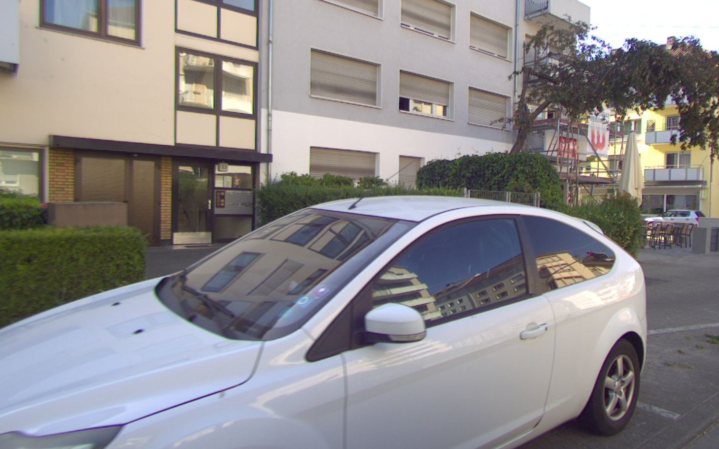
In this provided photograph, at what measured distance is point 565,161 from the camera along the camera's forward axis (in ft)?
72.2

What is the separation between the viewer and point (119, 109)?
11.8 metres

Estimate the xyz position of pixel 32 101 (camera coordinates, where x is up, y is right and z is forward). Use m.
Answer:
(2.54, -6.91, 10.92)

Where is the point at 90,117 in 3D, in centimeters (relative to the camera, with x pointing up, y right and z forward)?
(234, -605, 1151)

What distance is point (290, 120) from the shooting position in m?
14.2

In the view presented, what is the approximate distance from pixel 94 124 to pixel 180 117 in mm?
1926

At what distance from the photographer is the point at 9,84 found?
10677 millimetres

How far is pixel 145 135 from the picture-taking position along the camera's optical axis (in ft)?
39.9

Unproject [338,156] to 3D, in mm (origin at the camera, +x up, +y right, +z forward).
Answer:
(2053, -633, 15453)

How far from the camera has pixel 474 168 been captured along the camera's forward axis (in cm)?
1161

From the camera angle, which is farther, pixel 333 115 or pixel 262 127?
pixel 333 115

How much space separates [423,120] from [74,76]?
10366 mm

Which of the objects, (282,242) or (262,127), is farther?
(262,127)

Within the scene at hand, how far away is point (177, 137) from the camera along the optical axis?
12.7 meters

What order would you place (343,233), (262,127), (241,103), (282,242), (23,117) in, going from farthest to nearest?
1. (241,103)
2. (262,127)
3. (23,117)
4. (282,242)
5. (343,233)

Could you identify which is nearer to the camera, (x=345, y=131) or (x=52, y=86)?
(x=52, y=86)

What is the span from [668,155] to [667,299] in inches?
1386

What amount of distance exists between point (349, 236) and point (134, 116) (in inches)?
444

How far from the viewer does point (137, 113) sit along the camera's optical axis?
39.6ft

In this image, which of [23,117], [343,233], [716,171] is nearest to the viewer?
[343,233]

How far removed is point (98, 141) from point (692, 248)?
17651mm

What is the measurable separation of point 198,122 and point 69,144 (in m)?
3.18

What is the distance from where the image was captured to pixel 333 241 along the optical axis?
2.41m
